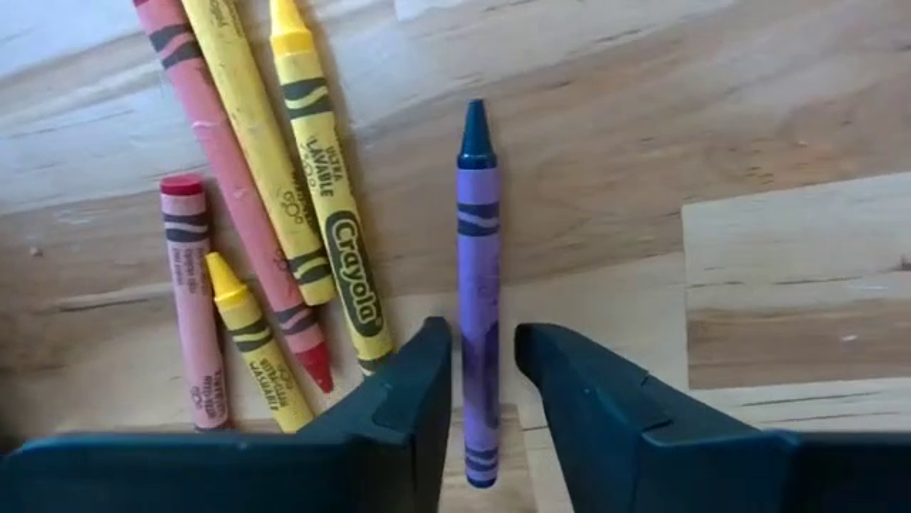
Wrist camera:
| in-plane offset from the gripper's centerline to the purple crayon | Left 0.6 centimeters / up 2.1 centimeters |
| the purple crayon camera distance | 9.3 centimeters |
